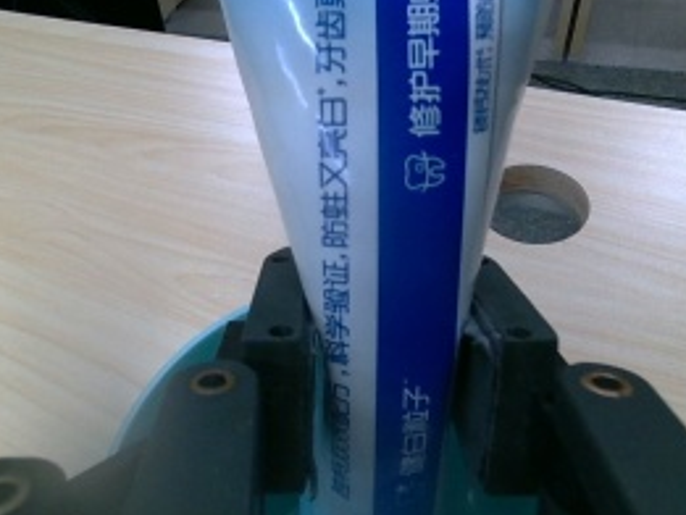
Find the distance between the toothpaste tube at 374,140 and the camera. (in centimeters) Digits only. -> 7.0
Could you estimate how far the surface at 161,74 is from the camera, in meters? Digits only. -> 0.369
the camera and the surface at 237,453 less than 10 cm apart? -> yes
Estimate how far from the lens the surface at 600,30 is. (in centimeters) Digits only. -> 146.2
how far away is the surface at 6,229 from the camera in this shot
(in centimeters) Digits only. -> 29.5
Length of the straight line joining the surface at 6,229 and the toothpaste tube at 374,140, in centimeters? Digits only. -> 28.9
